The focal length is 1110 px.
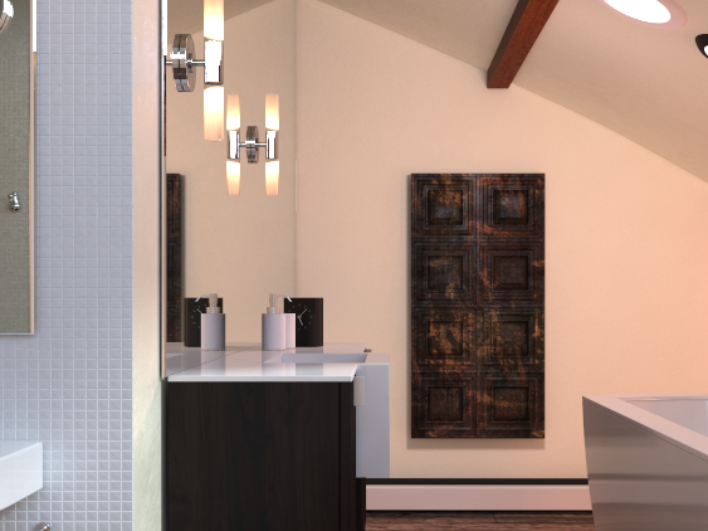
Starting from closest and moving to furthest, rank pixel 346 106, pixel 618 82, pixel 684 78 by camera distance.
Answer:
pixel 684 78 → pixel 618 82 → pixel 346 106

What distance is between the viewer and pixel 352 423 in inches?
91.9

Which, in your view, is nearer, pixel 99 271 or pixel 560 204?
pixel 99 271

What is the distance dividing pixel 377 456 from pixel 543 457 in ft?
9.68

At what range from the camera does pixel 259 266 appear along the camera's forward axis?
12.6 feet

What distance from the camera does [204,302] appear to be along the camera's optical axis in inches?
105

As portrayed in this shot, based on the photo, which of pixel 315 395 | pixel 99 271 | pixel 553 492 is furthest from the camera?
pixel 553 492

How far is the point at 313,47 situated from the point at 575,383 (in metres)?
2.08

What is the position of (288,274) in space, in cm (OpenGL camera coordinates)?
(-29, -4, -501)

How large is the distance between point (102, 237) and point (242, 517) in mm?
636

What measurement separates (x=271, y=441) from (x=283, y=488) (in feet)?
0.32

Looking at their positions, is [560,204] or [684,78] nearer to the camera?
[684,78]

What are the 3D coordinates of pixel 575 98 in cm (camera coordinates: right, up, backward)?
(103, 77, -520)

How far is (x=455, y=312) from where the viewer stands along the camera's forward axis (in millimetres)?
5344

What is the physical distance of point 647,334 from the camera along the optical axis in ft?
17.6

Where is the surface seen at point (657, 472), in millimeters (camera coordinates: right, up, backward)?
(803, -548, -2916)

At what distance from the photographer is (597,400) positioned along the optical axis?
3814mm

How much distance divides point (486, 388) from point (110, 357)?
11.7 ft

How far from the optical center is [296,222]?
17.9 ft

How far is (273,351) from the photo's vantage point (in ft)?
10.8

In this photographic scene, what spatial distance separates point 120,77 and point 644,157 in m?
3.89

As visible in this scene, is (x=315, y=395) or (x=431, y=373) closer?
(x=315, y=395)

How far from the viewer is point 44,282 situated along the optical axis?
1973mm
